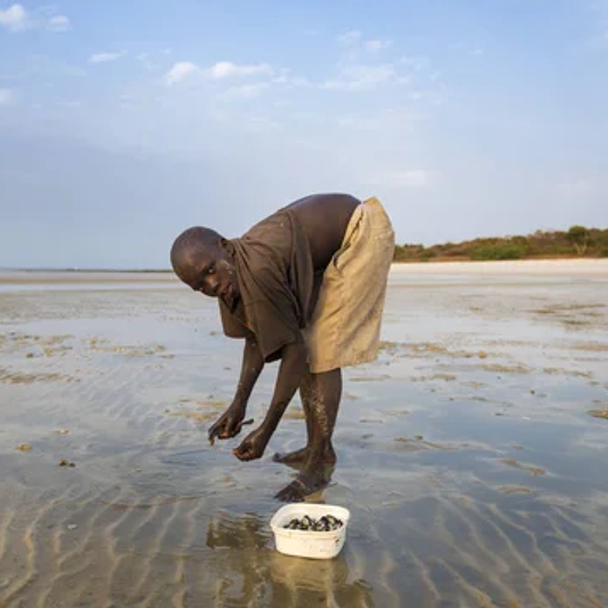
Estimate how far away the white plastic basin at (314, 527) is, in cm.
301.4
